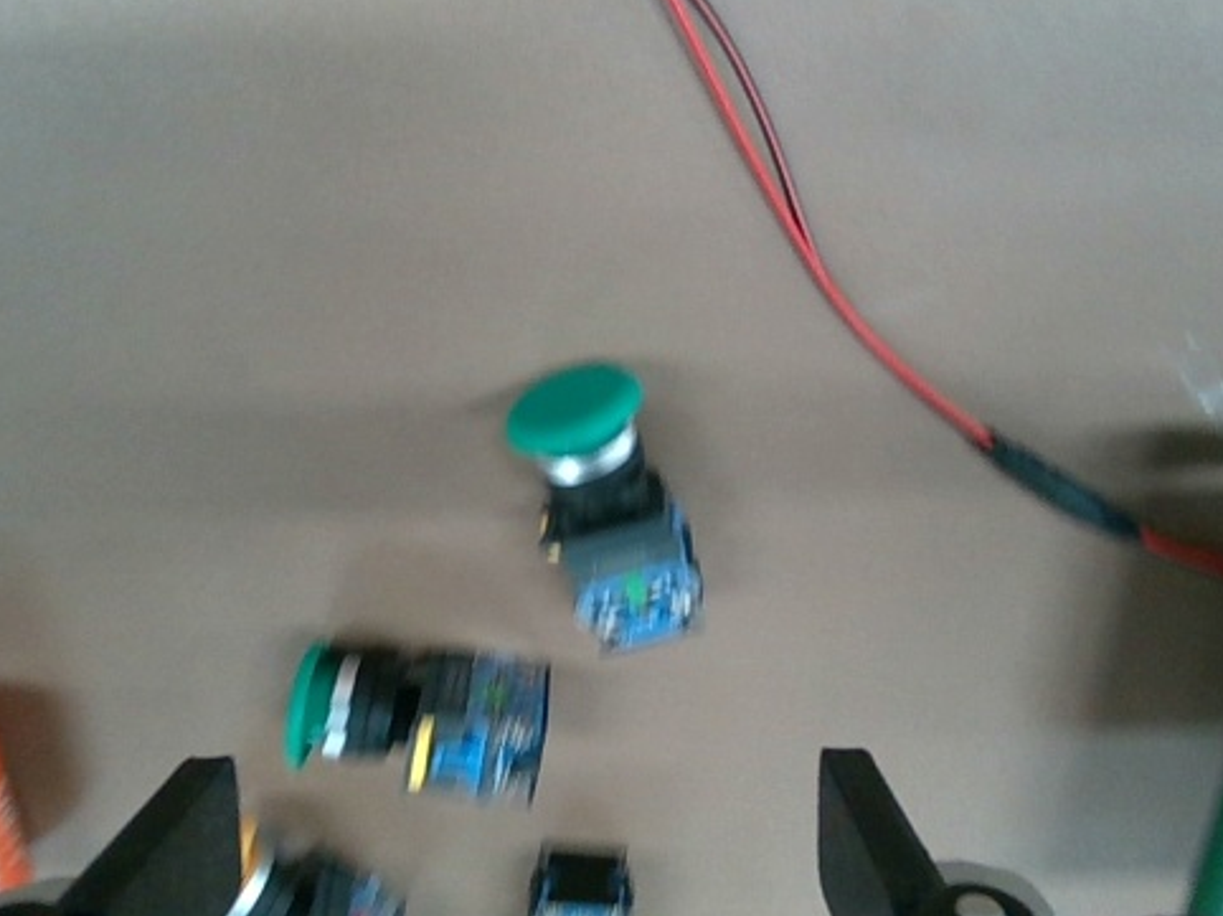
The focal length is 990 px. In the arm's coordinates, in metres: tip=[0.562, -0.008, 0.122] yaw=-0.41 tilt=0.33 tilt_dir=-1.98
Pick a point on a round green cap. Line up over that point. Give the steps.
Round green cap: pixel (574, 409)
Going straight down, the gripper lands at: (556, 472)
Offset right in the image ≈ 0.005 m
Offset up in the image ≈ 0.015 m
Image right, in the arm's axes = (cos(yaw), sin(yaw)) = (cos(-0.41), sin(-0.41)) = (0.917, -0.399)
Image up, in the arm's axes = (-sin(yaw), cos(yaw)) = (0.399, 0.917)
Move = offset right × image right + offset up × image up = 0.005 × (0.917, -0.399) + 0.015 × (0.399, 0.917) = (0.011, 0.012) m
New position = tip + move = (0.562, -0.008) + (0.011, 0.012) = (0.573, 0.004) m
Length of the move = √(0.011² + 0.012²) = 0.016 m
Lined up before moving (within 0.02 m)? 0.016 < 0.02, so yes
